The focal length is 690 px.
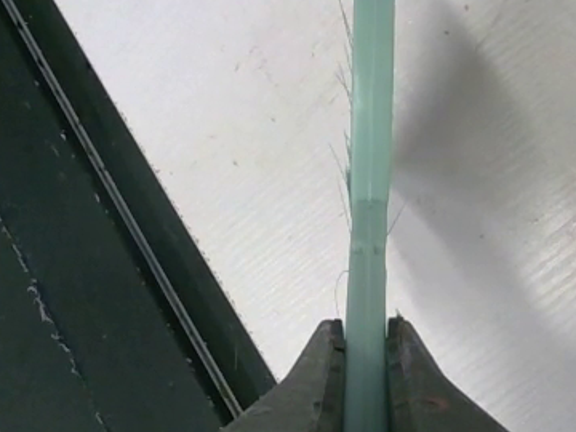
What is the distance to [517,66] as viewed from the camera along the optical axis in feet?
0.955

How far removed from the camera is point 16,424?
40.3 cm

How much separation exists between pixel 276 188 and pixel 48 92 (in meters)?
0.169

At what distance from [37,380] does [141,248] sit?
0.314 feet

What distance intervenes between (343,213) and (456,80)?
79 mm

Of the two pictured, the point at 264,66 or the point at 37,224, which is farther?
the point at 37,224

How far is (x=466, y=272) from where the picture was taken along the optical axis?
291 mm

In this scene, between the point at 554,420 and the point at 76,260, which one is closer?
the point at 554,420

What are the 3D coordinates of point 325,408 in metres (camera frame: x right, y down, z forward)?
(0.005, 0.026, 0.094)

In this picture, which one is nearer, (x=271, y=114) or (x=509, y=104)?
(x=509, y=104)

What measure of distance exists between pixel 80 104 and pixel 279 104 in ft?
0.439

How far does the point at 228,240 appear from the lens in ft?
1.146

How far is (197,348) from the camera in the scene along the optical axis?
1.182 feet

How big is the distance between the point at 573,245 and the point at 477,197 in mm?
45

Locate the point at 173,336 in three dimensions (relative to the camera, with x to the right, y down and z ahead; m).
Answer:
(-0.058, 0.063, 0.362)

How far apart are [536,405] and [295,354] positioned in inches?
4.45

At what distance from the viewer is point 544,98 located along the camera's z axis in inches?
11.16

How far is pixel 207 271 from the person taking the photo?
36.0 centimetres

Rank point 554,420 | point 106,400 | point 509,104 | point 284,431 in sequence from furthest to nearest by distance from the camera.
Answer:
point 106,400
point 509,104
point 554,420
point 284,431

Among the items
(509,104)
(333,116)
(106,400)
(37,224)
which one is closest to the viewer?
(509,104)

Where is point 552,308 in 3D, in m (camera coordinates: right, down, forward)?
(0.109, 0.038, 0.272)

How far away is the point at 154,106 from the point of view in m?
0.380

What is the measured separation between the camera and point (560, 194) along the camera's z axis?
276mm
